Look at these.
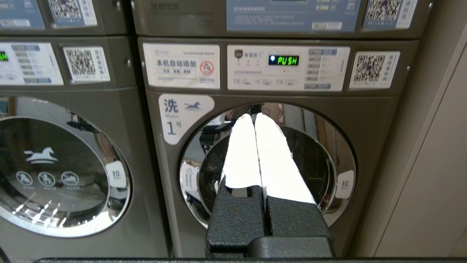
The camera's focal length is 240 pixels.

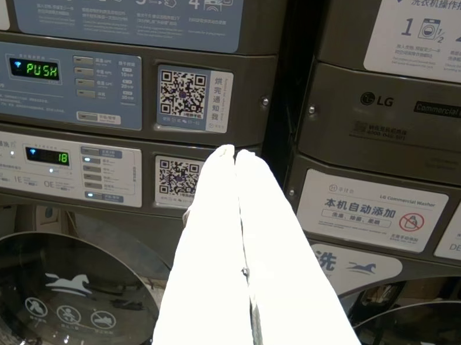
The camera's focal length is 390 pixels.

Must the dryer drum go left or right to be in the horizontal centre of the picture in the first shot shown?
left
